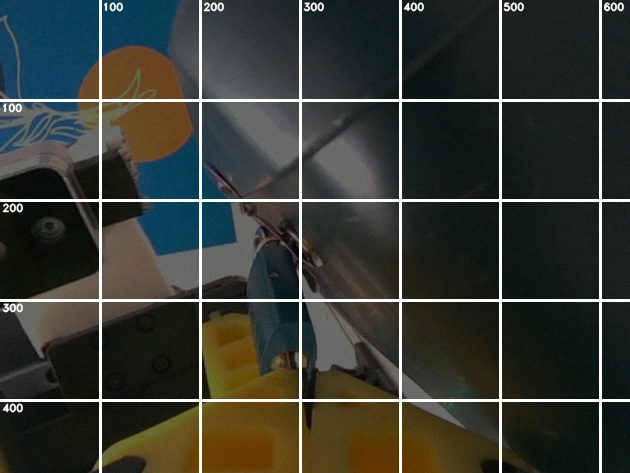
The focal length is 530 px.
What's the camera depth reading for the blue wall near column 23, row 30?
68.9 centimetres
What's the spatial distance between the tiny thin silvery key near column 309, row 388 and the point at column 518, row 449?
3.0 centimetres
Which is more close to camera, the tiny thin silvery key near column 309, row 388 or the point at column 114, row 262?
the tiny thin silvery key near column 309, row 388
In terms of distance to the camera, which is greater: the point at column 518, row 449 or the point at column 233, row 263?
the point at column 233, row 263
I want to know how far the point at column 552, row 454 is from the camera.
6.7 centimetres
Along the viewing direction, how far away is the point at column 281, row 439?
6.9 centimetres
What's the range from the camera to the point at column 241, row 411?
7.5 centimetres
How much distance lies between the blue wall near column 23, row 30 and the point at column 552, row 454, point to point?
81.1 centimetres
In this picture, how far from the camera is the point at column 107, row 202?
16.2 centimetres
